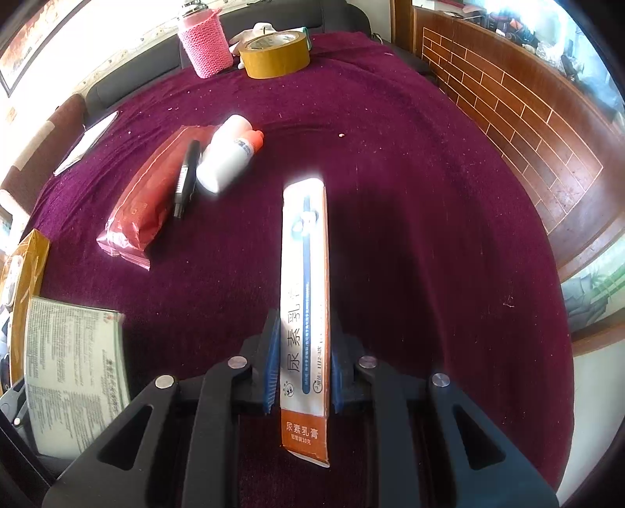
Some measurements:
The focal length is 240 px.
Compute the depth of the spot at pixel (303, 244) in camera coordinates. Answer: About 11.3 cm.
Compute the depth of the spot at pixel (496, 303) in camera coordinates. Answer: About 10.5 cm.
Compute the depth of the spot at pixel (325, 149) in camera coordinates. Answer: About 18.1 cm.
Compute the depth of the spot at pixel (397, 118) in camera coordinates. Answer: About 18.5 cm.
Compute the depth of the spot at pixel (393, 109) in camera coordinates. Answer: About 19.2 cm.
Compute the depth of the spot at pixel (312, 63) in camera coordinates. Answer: About 27.7 cm.
